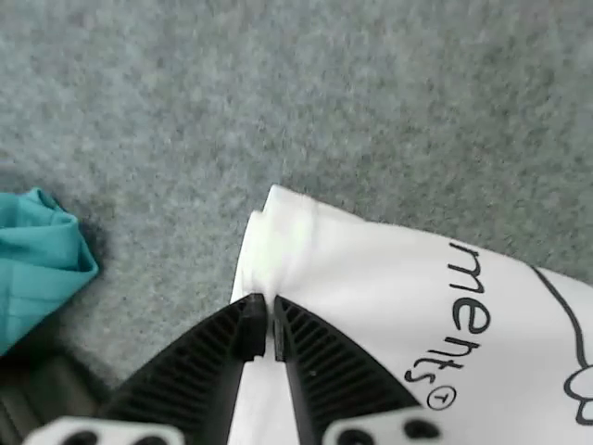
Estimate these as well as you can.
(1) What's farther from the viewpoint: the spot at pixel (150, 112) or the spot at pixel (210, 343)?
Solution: It's the spot at pixel (150, 112).
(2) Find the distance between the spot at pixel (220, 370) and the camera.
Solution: 0.091 m, roughly.
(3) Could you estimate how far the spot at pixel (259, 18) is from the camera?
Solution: Approximately 0.153 m.
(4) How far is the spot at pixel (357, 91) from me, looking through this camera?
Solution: Maybe 0.158 m.
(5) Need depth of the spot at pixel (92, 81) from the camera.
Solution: Its depth is about 0.156 m.
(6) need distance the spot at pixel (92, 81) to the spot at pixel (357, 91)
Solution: Just about 0.098 m.
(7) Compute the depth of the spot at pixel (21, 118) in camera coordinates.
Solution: That's 0.157 m.
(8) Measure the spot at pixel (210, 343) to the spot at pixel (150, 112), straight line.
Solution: Estimated: 0.096 m.
